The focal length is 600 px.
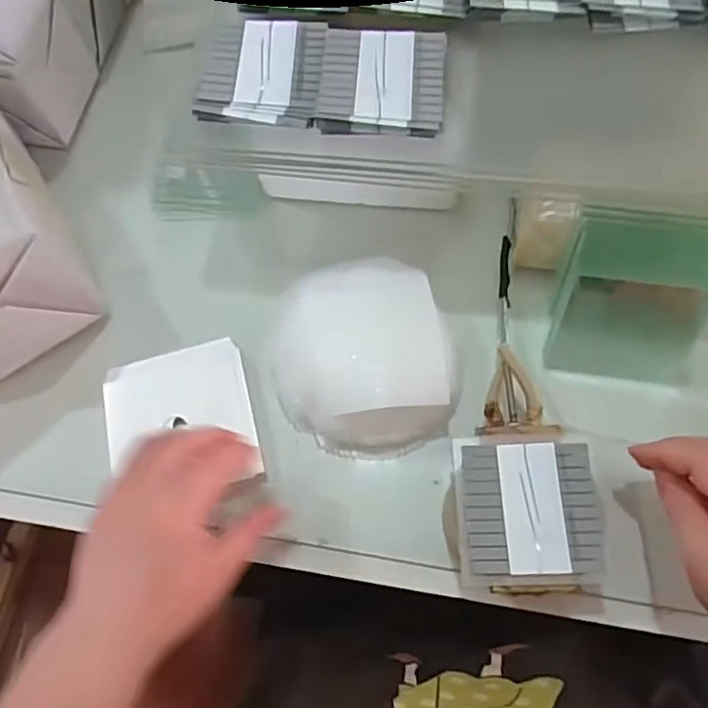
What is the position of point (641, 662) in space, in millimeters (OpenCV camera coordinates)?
(227, 244, 478)

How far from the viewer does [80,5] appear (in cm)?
55.7

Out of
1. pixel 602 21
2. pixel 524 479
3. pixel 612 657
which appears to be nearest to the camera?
pixel 524 479

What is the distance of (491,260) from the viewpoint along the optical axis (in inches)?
18.73

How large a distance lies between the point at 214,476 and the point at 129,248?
258 millimetres

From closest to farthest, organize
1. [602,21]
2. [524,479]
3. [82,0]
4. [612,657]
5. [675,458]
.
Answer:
[675,458] < [524,479] < [602,21] < [612,657] < [82,0]

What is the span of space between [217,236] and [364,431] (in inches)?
8.99

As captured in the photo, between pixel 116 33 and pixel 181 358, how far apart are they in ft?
1.276

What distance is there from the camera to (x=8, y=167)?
0.430 m

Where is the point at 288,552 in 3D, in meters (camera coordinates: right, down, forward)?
(-0.044, 0.132, 0.402)

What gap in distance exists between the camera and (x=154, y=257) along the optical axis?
516mm

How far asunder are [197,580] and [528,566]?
0.620ft

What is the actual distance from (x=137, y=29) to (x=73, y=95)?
0.110 metres

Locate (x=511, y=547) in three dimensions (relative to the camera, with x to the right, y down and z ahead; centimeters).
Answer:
(9.4, 11.5, 35.9)

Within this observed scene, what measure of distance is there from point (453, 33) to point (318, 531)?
1.181 feet

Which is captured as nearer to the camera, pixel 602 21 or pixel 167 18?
pixel 602 21

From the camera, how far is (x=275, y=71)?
0.404 meters

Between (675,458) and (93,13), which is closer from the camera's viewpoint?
(675,458)

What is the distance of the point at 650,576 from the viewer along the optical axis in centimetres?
39.1

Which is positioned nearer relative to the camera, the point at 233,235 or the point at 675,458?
the point at 675,458

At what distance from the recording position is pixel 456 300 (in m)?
0.475

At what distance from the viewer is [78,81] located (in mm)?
572

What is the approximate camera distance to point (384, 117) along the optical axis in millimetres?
380
